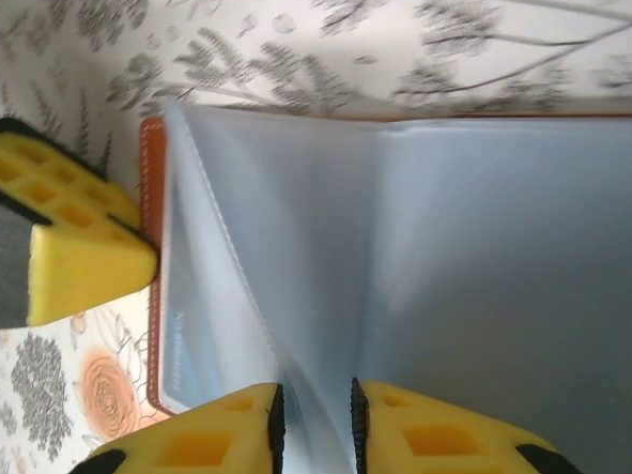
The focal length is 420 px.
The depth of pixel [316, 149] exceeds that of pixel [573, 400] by three centimetres.
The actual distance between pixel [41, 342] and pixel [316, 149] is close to eighteen centimetres.
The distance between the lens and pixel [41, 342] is twenty centimetres.
